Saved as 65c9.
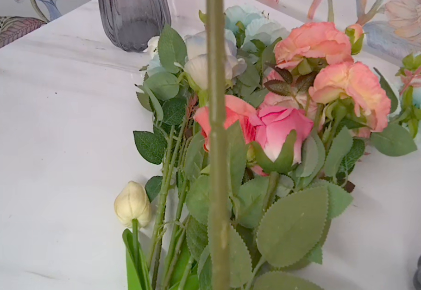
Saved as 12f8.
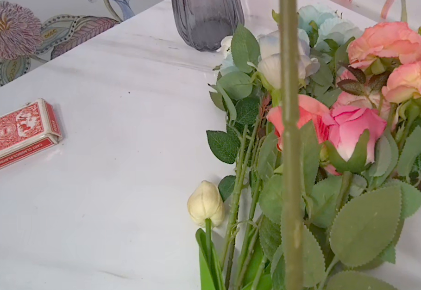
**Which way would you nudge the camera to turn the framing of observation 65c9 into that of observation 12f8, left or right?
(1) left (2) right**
1

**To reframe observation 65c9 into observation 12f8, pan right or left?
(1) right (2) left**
2

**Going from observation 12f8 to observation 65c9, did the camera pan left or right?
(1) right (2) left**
1

